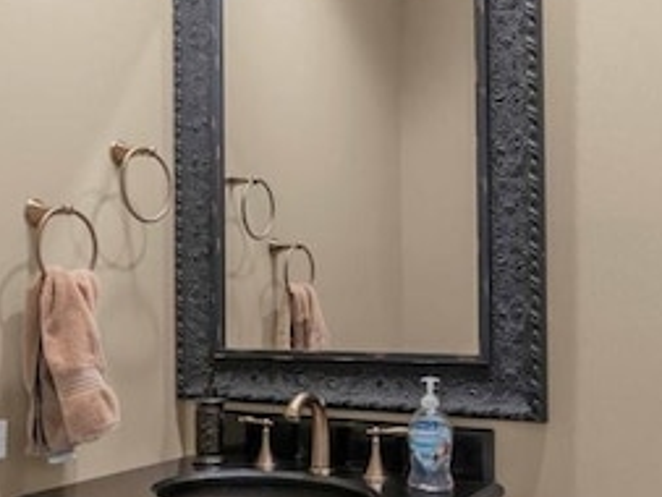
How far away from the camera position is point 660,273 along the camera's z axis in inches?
56.7

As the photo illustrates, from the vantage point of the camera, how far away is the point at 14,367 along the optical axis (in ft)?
4.77

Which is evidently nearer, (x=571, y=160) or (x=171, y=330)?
(x=571, y=160)

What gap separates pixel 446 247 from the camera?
1623 mm

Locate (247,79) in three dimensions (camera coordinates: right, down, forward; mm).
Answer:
(-217, -414, 1898)

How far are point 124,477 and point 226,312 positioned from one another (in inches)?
19.0

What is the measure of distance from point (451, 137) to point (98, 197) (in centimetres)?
79

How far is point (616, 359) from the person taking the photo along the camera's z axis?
146 cm

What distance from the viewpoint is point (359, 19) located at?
179cm

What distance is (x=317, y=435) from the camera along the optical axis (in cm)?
163

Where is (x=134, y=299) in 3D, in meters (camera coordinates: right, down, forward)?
(-0.48, 0.13, 1.78)

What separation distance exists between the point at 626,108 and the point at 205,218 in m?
0.96

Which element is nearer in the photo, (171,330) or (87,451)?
(87,451)

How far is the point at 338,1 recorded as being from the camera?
182cm

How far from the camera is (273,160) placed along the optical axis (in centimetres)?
185

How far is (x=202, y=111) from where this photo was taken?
6.23 ft

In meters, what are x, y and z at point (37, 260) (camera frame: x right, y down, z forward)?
(-0.62, 0.03, 1.52)

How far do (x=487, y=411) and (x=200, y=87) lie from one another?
1.05 meters

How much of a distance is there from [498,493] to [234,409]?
67 centimetres

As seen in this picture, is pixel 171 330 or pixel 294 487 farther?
pixel 171 330

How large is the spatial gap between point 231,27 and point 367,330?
0.84 metres
